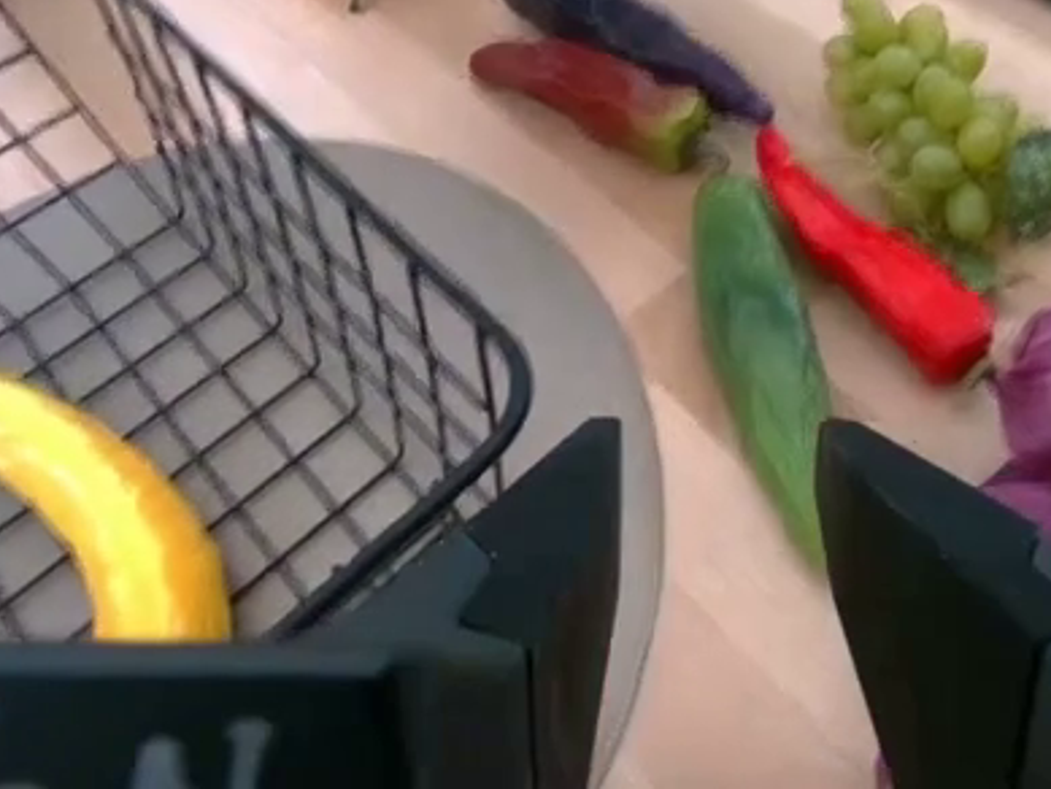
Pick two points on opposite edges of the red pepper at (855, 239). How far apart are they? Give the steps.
Physical size: about 12.3 cm
Edges: (757, 141), (979, 363)
Size in the image = sqrt((979 - 757)^2 + (363 - 141)^2) = 314 px
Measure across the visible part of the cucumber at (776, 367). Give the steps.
Physical size: about 3.7 cm
Edges: (719, 385), (817, 356)
Size in the image = sqrt((817 - 719)^2 + (385 - 356)^2) = 102 px
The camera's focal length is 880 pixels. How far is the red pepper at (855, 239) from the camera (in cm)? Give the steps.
Depth = focal length * physical size / size in the image = 880 * 12.3 / 314 = 34.5 cm
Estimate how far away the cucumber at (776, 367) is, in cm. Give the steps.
Depth = focal length * physical size / size in the image = 880 * 3.7 / 102 = 31.9 cm
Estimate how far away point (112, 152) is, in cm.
42.2
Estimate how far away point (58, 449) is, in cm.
28.8
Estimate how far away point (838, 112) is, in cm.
40.3
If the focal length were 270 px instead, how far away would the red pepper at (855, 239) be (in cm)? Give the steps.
Depth = focal length * physical size / size in the image = 270 * 12.3 / 314 = 10.6 cm
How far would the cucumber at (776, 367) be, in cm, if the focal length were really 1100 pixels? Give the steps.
Depth = focal length * physical size / size in the image = 1100 * 3.7 / 102 = 39.9 cm
